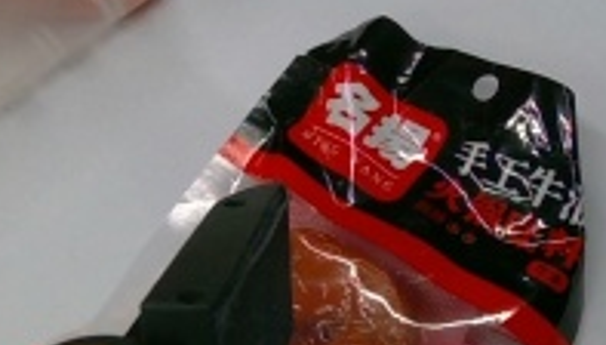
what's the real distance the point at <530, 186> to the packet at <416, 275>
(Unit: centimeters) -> Approximately 4.0 centimeters.
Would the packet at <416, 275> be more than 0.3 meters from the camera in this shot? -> no
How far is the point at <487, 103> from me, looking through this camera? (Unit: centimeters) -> Close to 18.7 centimeters.
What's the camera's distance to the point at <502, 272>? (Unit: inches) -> It's about 6.5 inches away.
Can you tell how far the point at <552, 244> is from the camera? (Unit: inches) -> I'd say 6.5 inches.
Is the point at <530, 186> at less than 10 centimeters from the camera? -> no
